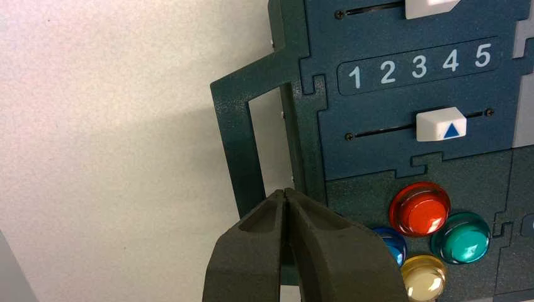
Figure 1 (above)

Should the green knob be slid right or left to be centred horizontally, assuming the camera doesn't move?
Left

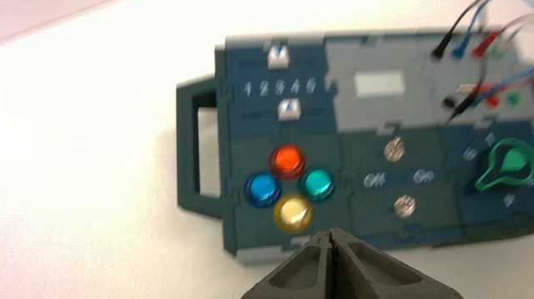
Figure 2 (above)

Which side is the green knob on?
Right

